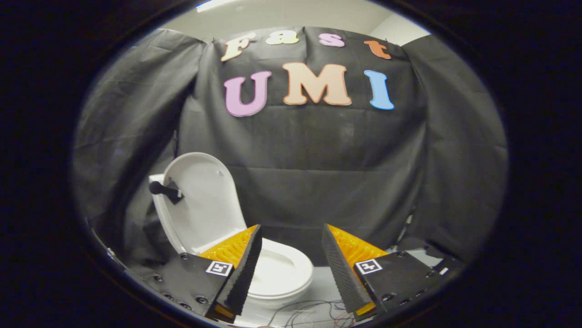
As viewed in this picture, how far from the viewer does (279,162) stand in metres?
0.76

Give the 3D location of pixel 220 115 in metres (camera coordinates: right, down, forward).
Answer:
(-0.434, -0.369, 0.749)

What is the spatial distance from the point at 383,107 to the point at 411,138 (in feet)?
0.86

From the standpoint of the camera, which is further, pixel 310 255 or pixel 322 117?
pixel 310 255

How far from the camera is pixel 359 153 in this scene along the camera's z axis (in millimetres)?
698

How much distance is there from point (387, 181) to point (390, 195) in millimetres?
93

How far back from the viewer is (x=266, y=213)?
0.81m

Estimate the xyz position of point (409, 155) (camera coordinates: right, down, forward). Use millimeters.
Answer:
(660, -94, 656)

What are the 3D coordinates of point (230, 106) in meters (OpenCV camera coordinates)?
(-0.361, -0.414, 0.726)

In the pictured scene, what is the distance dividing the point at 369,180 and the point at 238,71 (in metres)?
1.05

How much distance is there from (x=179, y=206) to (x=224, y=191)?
0.756ft

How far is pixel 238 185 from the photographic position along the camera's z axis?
31.84 inches

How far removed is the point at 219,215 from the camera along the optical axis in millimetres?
539

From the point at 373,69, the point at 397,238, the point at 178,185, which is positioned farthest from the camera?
the point at 397,238

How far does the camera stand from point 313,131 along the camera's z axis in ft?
2.31

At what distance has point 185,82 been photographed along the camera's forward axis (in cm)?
62.1

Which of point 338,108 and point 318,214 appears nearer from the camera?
point 338,108

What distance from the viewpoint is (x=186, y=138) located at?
0.75m

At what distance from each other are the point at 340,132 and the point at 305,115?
200 millimetres

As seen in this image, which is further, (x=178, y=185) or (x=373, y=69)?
(x=373, y=69)

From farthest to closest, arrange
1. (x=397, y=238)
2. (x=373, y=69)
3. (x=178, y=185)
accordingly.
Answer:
(x=397, y=238), (x=373, y=69), (x=178, y=185)

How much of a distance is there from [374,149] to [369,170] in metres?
0.13

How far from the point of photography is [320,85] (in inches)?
24.70
